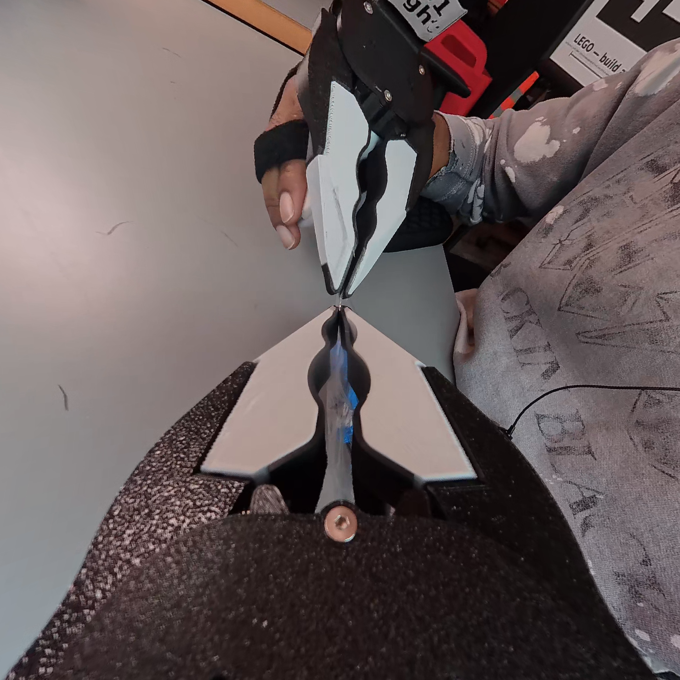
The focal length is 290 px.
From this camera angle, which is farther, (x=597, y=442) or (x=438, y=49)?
(x=438, y=49)

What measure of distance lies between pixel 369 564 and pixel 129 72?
449 mm

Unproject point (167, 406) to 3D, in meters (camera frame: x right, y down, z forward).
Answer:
(-0.100, 0.039, 0.166)

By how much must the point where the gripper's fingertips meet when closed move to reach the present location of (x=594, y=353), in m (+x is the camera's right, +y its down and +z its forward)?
(0.179, 0.024, 0.048)

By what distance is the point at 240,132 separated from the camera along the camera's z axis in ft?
1.04

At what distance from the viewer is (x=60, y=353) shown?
15.8 centimetres

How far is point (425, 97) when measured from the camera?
6.89 inches

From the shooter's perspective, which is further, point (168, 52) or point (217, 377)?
point (168, 52)

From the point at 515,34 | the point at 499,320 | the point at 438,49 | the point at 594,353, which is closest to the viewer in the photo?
the point at 594,353

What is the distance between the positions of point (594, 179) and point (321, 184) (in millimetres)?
263

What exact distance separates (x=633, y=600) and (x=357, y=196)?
270 mm

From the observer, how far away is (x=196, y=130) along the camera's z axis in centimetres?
28.9

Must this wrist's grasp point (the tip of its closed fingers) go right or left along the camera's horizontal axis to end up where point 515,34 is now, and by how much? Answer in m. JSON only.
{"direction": "right", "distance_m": 0.511}

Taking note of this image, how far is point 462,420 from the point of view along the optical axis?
77 mm

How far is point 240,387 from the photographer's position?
0.09 metres

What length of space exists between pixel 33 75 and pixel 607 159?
1.616ft

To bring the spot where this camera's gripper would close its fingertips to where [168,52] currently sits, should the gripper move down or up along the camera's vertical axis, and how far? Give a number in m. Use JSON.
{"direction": "up", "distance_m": 0.321}

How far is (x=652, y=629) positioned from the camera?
15.2cm

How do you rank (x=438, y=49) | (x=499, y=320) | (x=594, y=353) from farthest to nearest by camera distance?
(x=438, y=49)
(x=499, y=320)
(x=594, y=353)

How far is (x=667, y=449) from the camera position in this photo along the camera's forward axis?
16.2 cm

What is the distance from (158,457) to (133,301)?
0.16 m

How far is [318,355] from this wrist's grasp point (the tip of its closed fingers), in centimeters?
5.6

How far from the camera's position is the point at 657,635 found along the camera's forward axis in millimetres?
150

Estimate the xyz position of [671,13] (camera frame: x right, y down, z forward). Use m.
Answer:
(0.504, -0.495, 0.434)

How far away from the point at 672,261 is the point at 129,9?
1.960 feet

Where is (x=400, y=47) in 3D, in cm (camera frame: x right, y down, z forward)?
(3.5, -16.8, 16.4)
